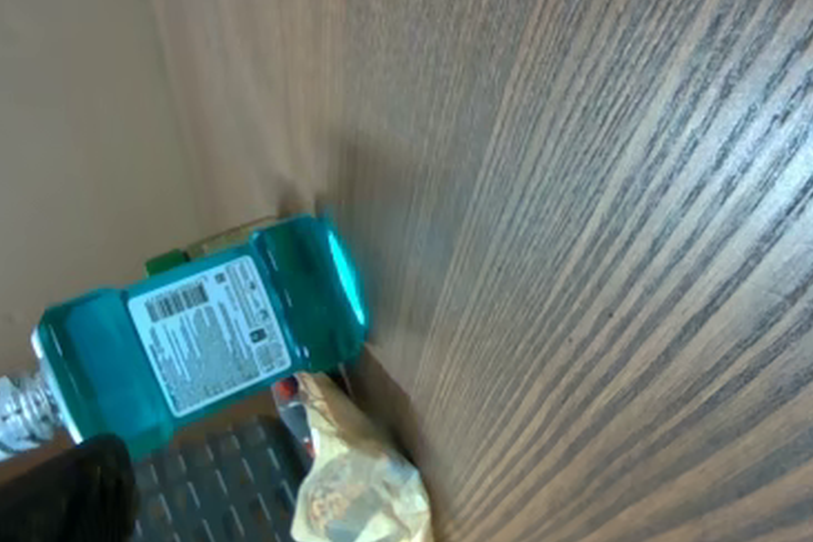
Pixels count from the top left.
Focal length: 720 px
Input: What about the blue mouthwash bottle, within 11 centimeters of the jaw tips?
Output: Nope
